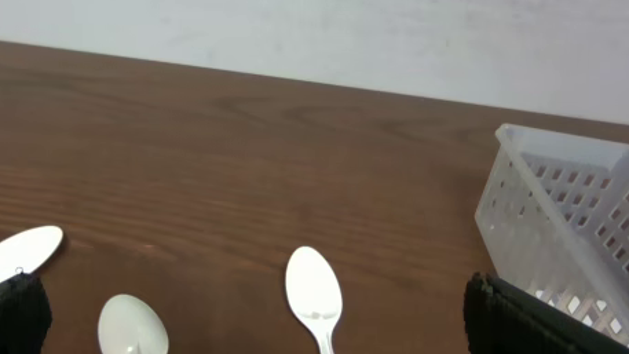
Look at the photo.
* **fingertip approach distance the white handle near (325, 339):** 12.3 cm.
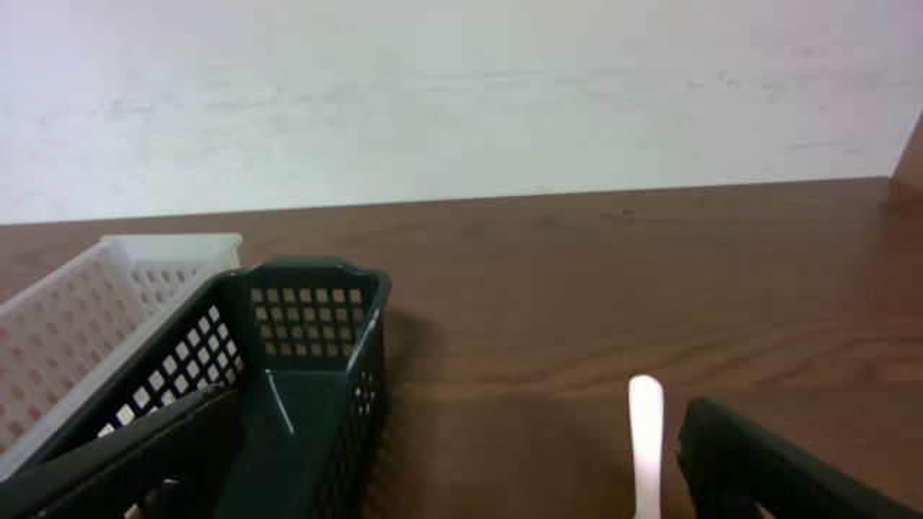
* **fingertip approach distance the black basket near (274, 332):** 21.3 cm.
